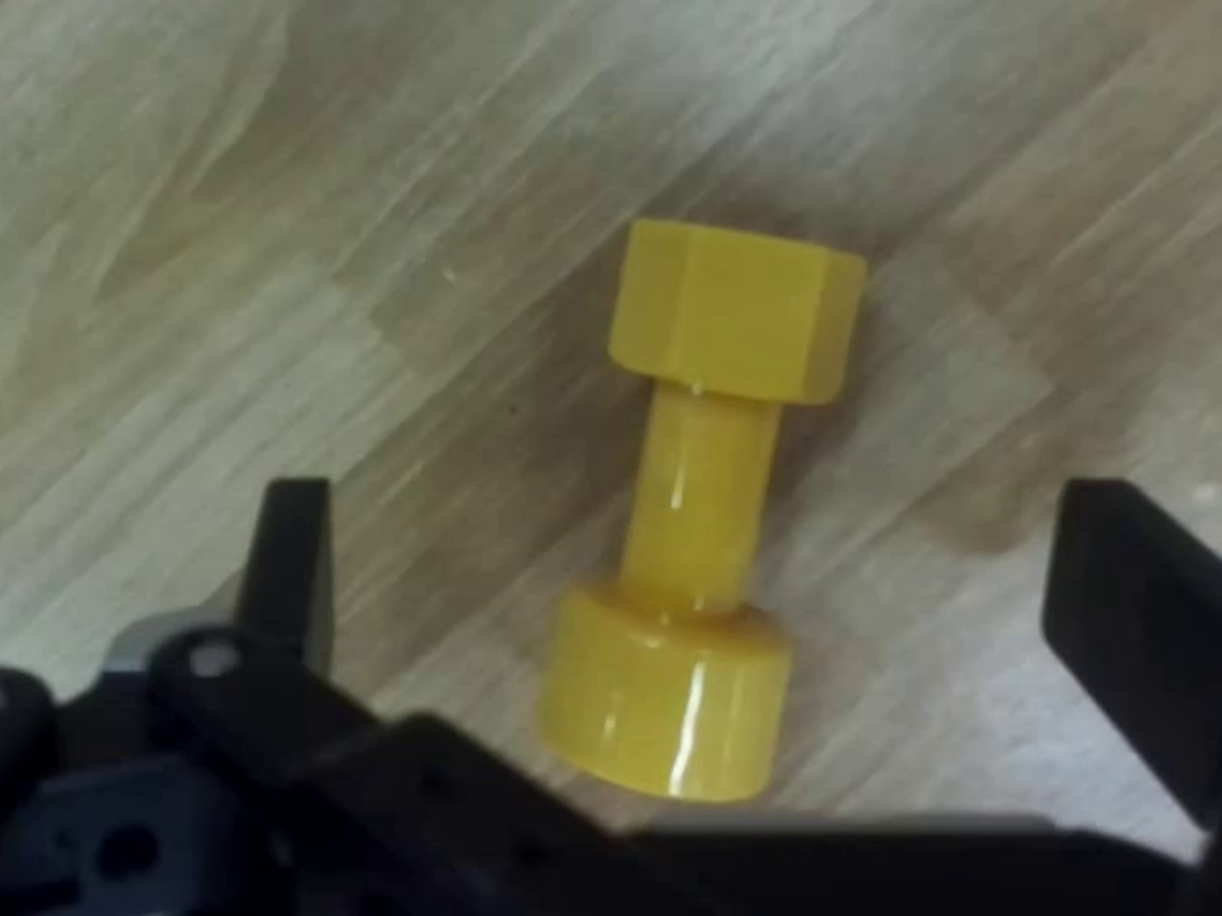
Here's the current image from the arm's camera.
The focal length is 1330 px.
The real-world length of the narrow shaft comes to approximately 1.1 inches.
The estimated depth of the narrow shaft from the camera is 6.3 inches.
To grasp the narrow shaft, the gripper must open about 0.6 inches.
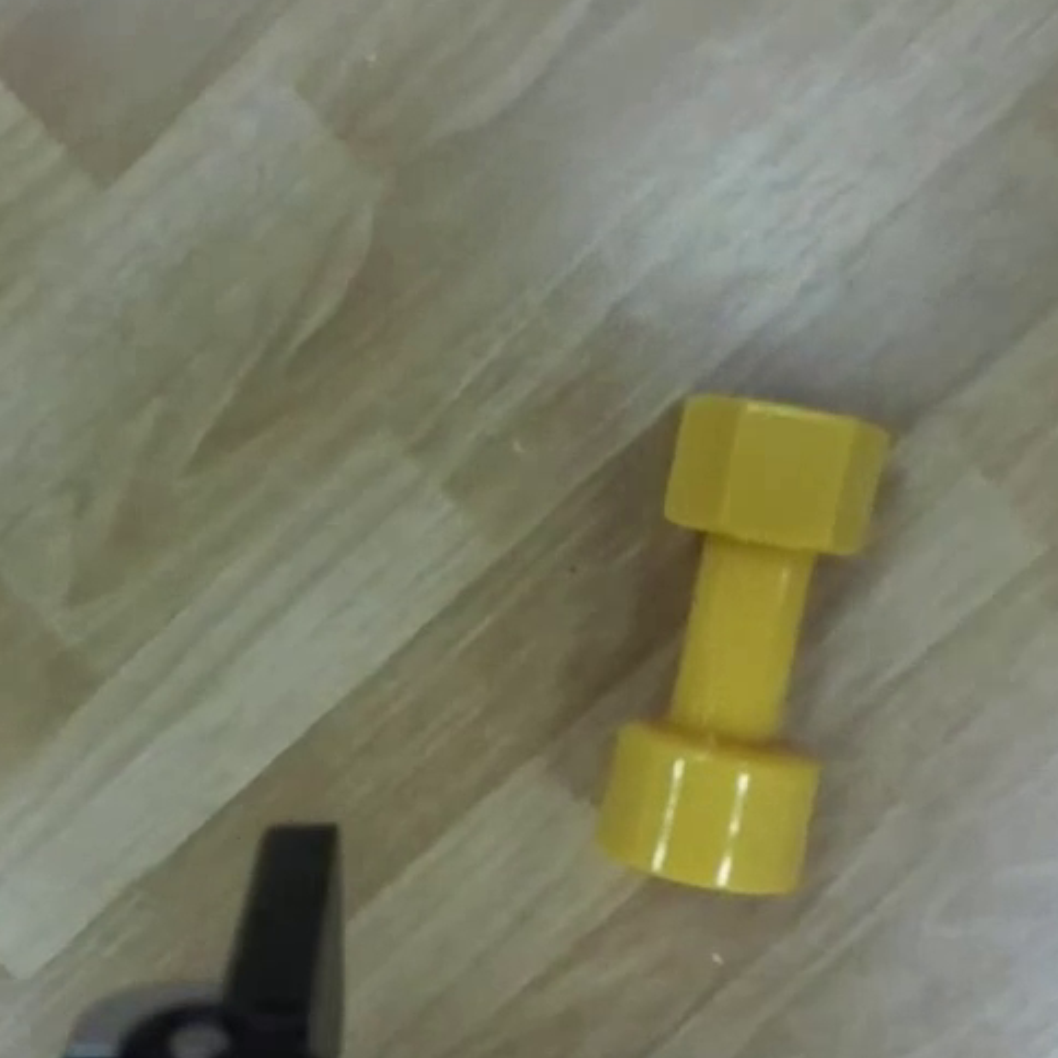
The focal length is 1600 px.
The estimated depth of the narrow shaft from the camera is 8.8 inches.
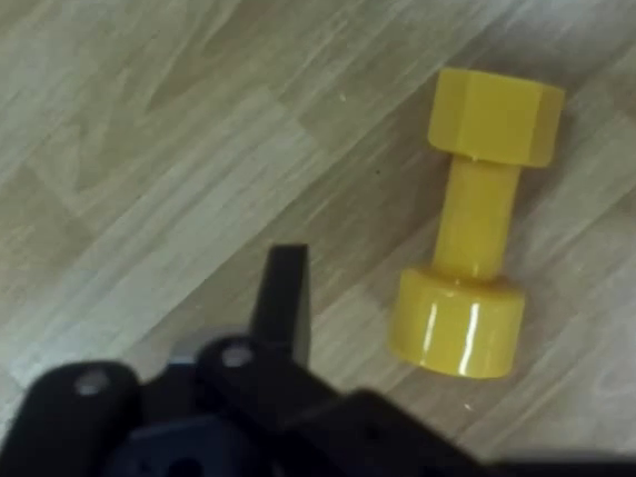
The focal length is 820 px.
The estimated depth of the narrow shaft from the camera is 7.3 inches.
